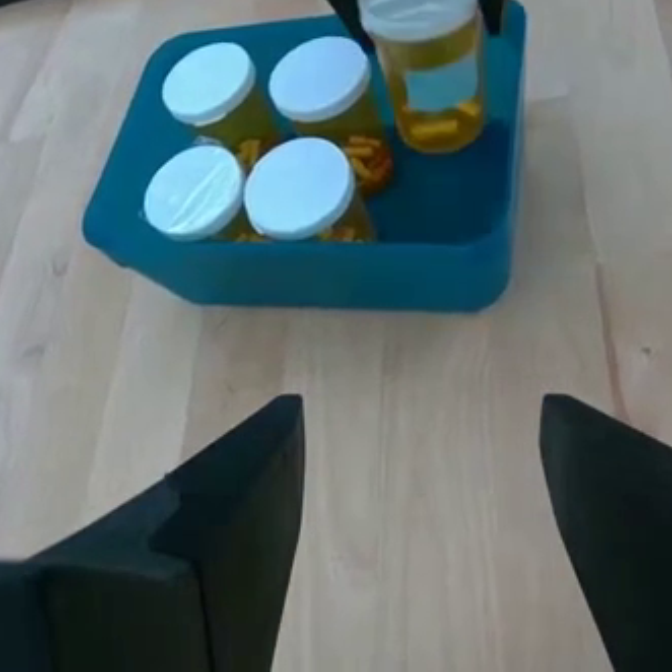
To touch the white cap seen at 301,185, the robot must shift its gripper 3.6 centimeters left, 1.4 centimeters up and 16.0 centimeters forward.
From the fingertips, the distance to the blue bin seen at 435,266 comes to 13.7 centimeters.
